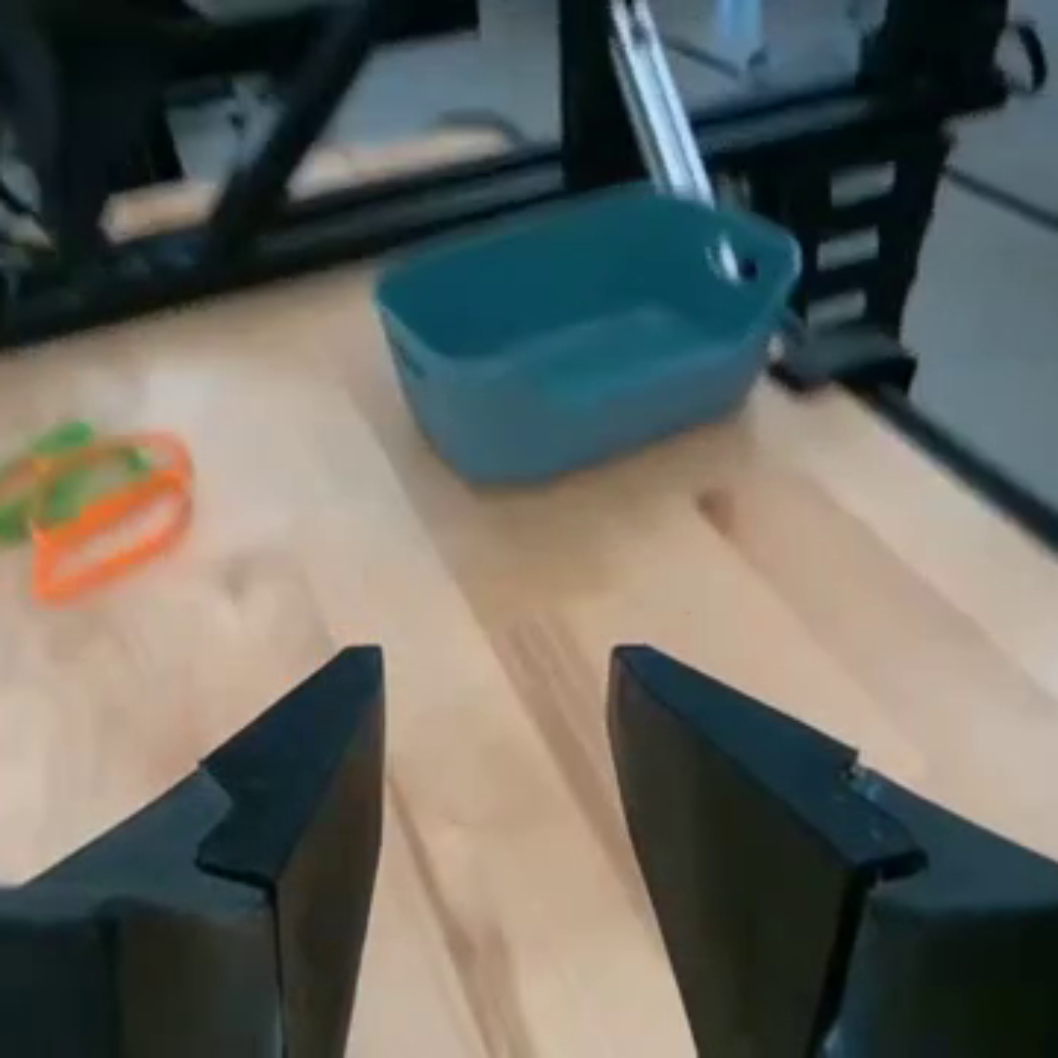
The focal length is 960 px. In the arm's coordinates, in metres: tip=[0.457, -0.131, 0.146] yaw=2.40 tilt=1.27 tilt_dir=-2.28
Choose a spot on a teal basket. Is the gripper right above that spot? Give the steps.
Teal basket: pixel (586, 321)
Spot straight below the gripper: below the image
Offset right in the image ≈ 0.054 m
Offset up in the image ≈ 0.332 m
Image right, in the arm's axes = (cos(yaw), sin(yaw)) = (cos(2.40), sin(2.40)) = (-0.737, 0.675)
Image up, in the arm's axes = (-sin(yaw), cos(yaw)) = (-0.675, -0.737)
Move = offset right * image right + offset up * image up = 0.054 * (-0.737, 0.675) + 0.332 * (-0.675, -0.737) = (-0.264, -0.208) m
New position = tip + move = (0.457, -0.131) + (-0.264, -0.208) = (0.193, -0.339) m
Distance to move = sqrt((-0.264)^2 + (-0.208)^2) = 0.336 m
Lined up (within 0.02 m)? 0.336 >= 0.02, so no
